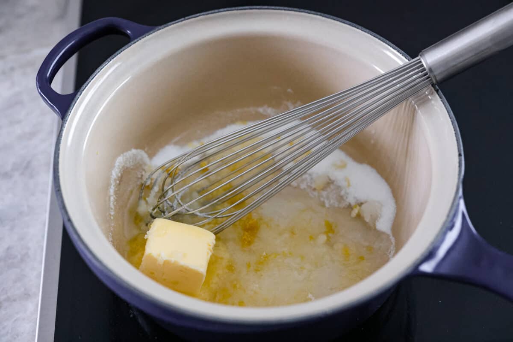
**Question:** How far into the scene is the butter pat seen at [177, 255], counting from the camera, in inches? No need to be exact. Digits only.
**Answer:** 16

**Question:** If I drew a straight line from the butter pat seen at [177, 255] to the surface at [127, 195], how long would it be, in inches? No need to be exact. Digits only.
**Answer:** 3

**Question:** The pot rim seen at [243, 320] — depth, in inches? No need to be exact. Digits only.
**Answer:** 14

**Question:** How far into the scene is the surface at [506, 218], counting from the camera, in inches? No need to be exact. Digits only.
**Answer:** 19

